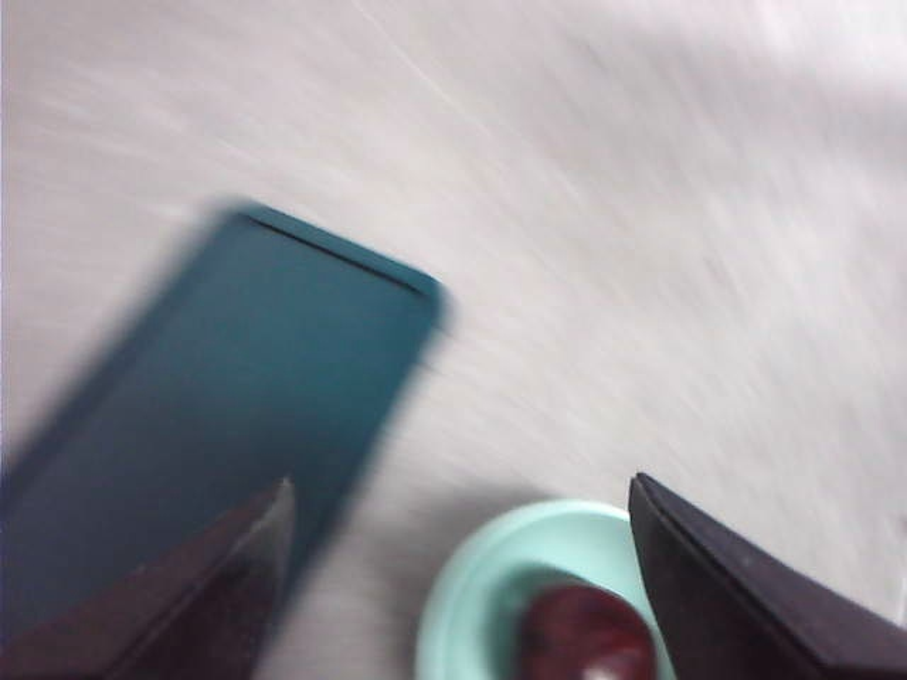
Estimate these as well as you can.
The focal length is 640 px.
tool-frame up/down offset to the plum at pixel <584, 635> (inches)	4.8 down
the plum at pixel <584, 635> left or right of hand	right
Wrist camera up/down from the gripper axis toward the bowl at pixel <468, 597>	down
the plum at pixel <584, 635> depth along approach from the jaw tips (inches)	3.4
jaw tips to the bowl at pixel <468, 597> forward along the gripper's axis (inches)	4.4
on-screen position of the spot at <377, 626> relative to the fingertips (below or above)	below
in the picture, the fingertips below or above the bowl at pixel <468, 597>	above
